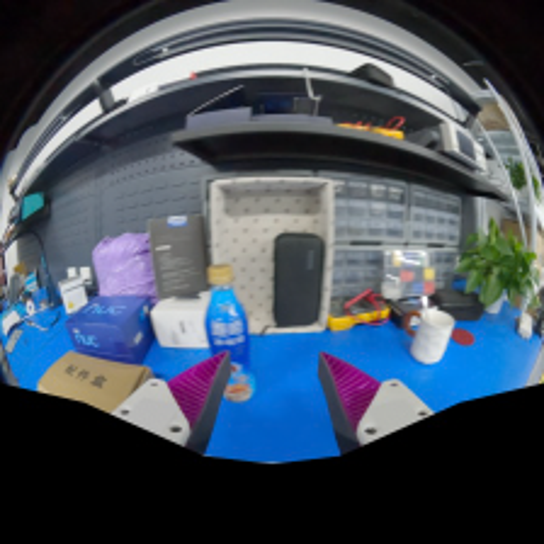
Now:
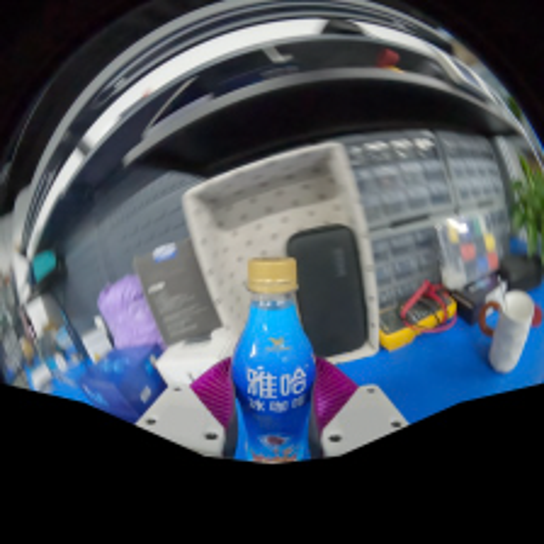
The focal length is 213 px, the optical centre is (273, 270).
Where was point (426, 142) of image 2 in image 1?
[398, 189]
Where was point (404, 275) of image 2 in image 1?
[352, 281]
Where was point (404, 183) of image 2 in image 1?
[369, 215]
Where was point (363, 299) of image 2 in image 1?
[319, 290]
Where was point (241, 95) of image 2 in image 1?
[280, 126]
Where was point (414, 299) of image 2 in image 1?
[356, 299]
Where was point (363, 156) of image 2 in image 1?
[344, 189]
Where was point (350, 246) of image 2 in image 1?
[319, 251]
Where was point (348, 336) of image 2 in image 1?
[304, 313]
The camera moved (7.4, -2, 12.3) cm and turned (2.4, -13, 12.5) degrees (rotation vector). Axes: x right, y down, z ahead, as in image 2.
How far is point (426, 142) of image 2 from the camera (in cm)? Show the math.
In image 1: (398, 189)
Lens distortion: too large to triangulate
Depth ~ 28.5 cm
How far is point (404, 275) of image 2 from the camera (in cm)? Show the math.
In image 1: (352, 281)
Lens distortion: too large to triangulate
Depth ~ 37.3 cm
